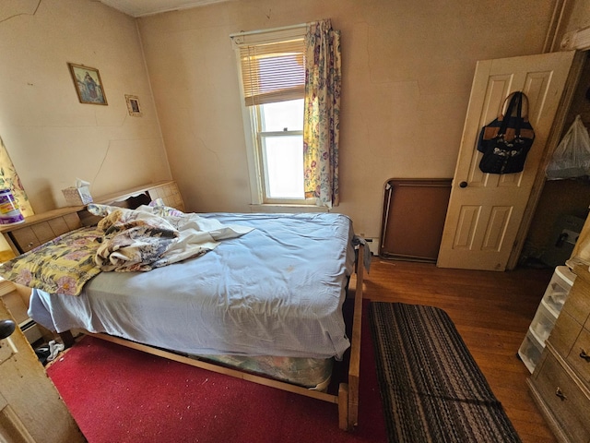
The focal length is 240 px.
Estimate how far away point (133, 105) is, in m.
2.535
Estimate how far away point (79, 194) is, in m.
1.918
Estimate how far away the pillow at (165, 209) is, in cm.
207.0
